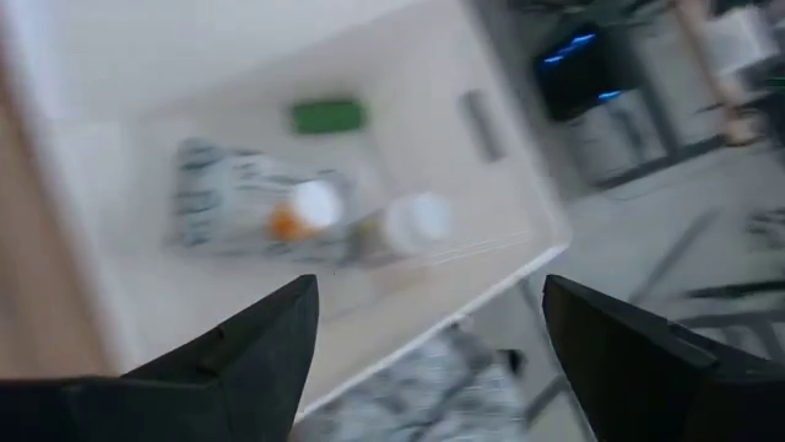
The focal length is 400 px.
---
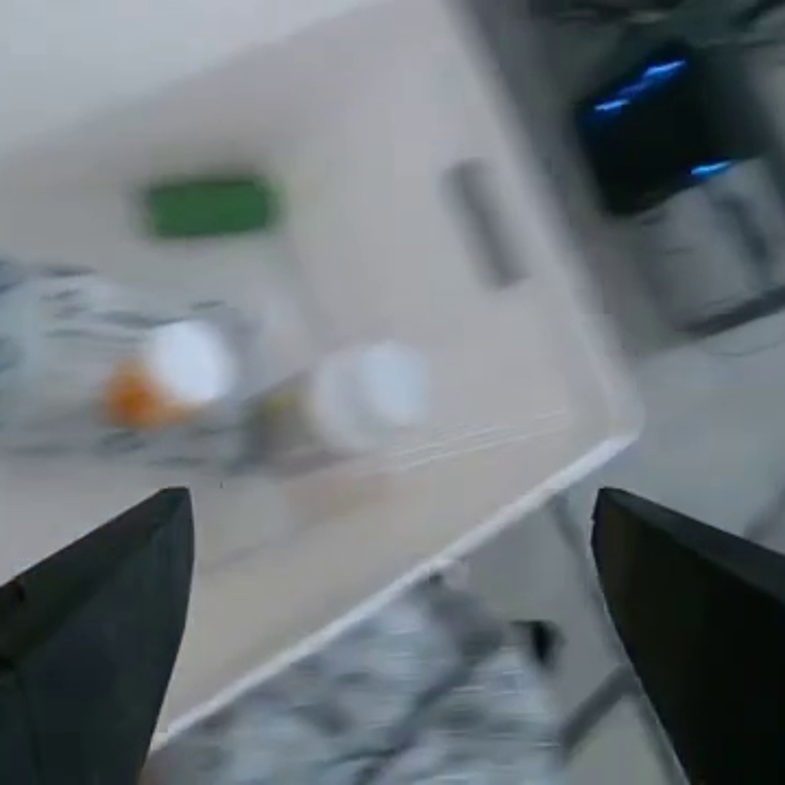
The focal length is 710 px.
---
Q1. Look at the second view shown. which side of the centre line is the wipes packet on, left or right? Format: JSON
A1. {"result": "left"}

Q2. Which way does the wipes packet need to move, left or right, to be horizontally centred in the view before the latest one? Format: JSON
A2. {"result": "right"}

